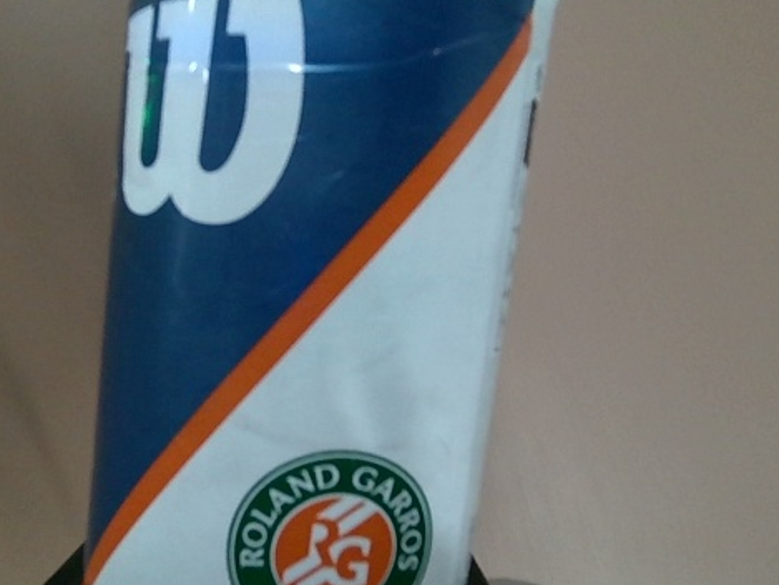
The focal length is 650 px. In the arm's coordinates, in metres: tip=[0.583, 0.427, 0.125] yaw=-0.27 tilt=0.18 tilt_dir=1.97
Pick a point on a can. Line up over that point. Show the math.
Can: at (336, 55)
Where the gripper would land: (277, 534)
Gap right in the image ≈ 0.023 m
Gap up in the image ≈ 0.090 m
Image right, in the arm's axes = (cos(yaw), sin(yaw)) = (cos(-0.27), sin(-0.27)) = (0.964, -0.267)
Image up, in the arm's axes = (-sin(yaw), cos(yaw)) = (0.267, 0.964)
Move = gap right · image right + gap up · image up = 0.023 · (0.964, -0.267) + 0.090 · (0.267, 0.964) = (0.046, 0.081) m
Goal = tip + move = (0.583, 0.427) + (0.046, 0.081) = (0.629, 0.508) m
Length of the move = √(0.046² + 0.081²) = 0.093 m
Lined up to begin with (within 0.02 m)? 0.093 ≥ 0.02, so no
